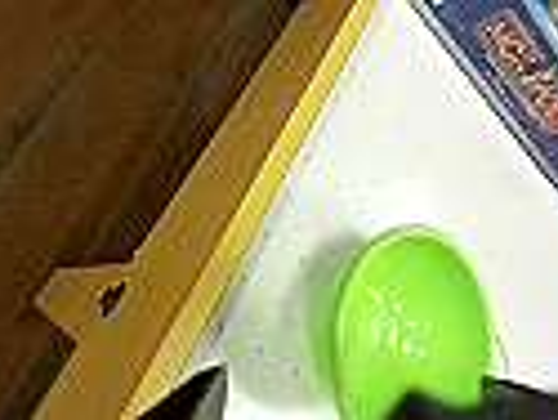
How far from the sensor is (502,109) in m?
0.348

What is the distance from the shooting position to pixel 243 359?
0.196 meters

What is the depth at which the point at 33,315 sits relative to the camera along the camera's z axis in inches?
31.82

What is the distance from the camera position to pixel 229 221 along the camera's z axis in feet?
0.601

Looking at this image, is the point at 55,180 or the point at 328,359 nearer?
the point at 328,359

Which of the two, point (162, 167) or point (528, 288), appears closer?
point (528, 288)

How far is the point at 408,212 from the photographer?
0.282 m

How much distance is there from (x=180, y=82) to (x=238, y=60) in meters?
0.200

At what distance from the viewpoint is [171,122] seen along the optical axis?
1.022m

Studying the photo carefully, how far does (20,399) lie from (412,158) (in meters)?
0.866

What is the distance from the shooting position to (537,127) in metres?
0.346

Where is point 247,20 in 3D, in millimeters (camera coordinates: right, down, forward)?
(-93, -562, 1199)

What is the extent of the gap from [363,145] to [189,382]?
197 millimetres

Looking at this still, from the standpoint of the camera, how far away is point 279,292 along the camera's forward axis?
8.32 inches

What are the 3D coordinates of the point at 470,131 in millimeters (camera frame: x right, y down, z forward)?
(160, -65, 336)

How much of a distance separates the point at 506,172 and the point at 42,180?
85.7cm

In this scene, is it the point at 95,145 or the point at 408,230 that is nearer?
the point at 408,230

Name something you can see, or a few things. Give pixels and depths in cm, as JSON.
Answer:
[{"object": "green bowl", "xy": [412, 323], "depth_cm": 22.8}]
